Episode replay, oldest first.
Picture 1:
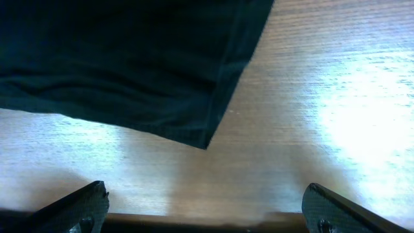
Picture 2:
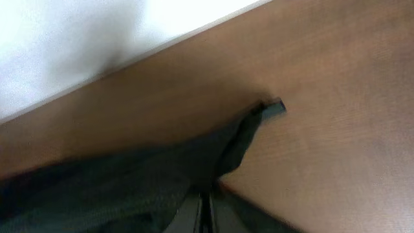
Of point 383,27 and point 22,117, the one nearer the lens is point 383,27.
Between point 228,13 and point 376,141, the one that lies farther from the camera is point 228,13.
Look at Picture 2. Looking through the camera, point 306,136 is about 31 centimeters away.
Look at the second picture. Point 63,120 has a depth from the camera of 51 centimeters.
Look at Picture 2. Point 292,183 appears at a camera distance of 31 centimeters.
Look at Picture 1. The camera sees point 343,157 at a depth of 19 centimeters.
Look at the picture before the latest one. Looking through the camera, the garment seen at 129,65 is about 17 centimeters away.
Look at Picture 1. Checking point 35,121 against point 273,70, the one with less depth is point 273,70.
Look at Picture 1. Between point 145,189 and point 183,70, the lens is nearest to point 183,70.
